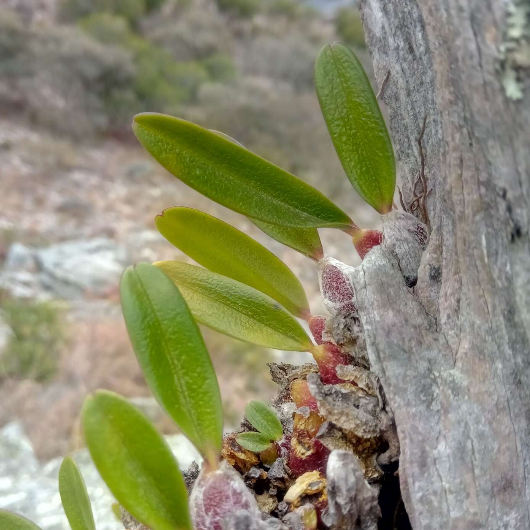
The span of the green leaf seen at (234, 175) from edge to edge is one centimetre.
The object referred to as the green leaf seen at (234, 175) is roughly five centimetres long.
